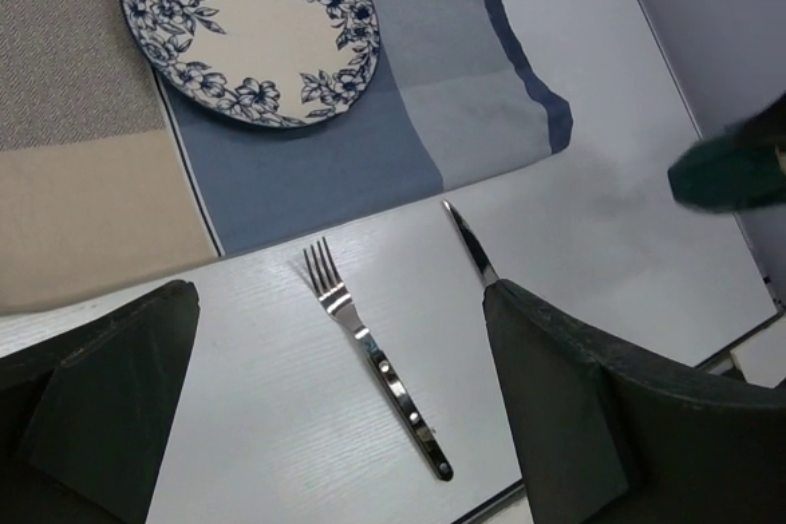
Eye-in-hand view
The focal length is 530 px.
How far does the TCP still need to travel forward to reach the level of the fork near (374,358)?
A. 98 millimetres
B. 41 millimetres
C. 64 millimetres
A.
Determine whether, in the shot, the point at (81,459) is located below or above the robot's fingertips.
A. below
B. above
A.
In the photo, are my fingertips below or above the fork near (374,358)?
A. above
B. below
A.
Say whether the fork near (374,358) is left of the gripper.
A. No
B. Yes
A.
